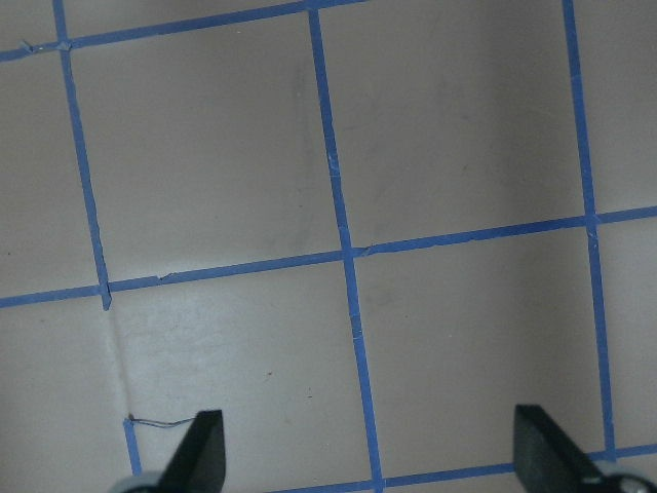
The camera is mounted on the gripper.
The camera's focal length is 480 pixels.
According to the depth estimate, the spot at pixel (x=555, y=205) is 46 centimetres from the camera.
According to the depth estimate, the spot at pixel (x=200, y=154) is 47 centimetres from the camera.
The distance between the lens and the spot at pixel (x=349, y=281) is 47 centimetres.
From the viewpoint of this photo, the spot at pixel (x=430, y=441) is 49 centimetres away.
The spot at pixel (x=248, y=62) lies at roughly 46 centimetres from the camera.
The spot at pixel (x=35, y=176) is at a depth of 47 centimetres.
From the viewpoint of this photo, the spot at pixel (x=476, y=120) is 46 centimetres away.
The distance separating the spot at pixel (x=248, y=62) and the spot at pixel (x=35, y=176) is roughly 24 centimetres.
